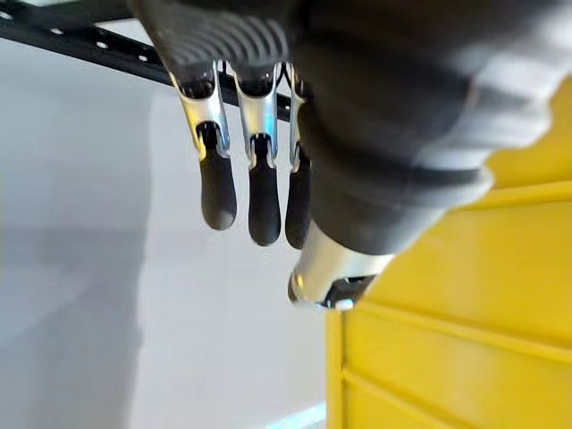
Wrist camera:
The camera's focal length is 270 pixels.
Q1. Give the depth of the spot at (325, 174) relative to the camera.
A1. 63 millimeters

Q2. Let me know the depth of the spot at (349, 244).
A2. 69 millimeters

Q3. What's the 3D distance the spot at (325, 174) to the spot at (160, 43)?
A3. 54 millimeters

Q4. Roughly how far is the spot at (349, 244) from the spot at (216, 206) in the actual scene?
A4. 78 millimeters

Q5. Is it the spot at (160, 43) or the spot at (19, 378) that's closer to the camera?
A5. the spot at (160, 43)

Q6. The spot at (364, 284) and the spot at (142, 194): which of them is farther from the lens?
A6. the spot at (142, 194)

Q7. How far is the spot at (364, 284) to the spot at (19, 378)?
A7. 622 millimeters

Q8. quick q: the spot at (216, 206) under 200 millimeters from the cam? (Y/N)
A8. Y

